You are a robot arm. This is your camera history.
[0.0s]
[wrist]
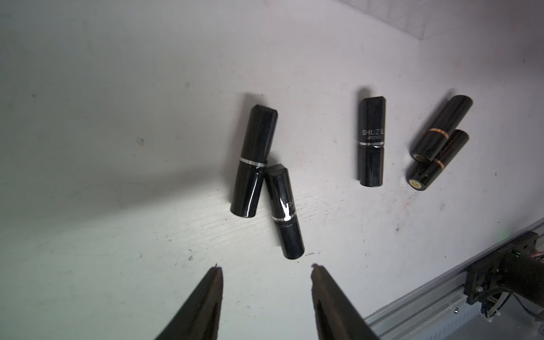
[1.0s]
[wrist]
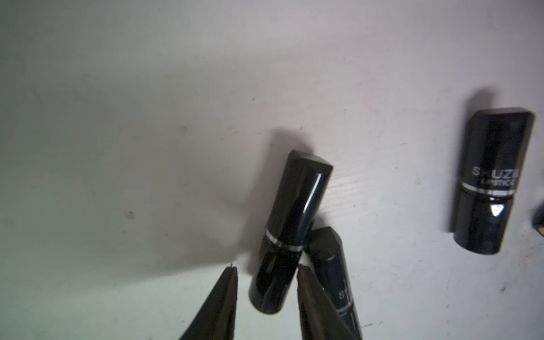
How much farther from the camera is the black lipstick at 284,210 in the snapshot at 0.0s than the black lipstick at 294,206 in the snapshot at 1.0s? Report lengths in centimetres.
7.0 cm

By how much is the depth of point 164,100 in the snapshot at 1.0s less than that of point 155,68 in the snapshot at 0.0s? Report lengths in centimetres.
4.1 cm

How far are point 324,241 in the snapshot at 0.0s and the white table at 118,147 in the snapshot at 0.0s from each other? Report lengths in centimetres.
Approx. 18.7 cm

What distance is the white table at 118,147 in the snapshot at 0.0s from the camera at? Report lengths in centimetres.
Approx. 11.9 cm

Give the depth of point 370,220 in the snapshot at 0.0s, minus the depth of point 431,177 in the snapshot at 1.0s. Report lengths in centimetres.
10.3 cm

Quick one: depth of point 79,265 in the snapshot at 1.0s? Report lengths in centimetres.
Approx. 9.1 cm

